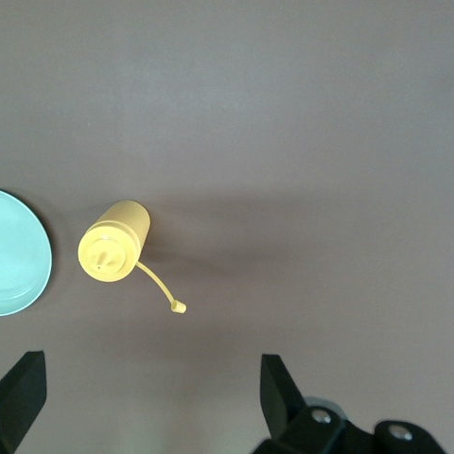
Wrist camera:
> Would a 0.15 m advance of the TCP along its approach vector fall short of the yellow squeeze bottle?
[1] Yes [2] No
[1] Yes
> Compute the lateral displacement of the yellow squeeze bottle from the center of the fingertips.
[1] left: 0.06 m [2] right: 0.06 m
[1] left: 0.06 m
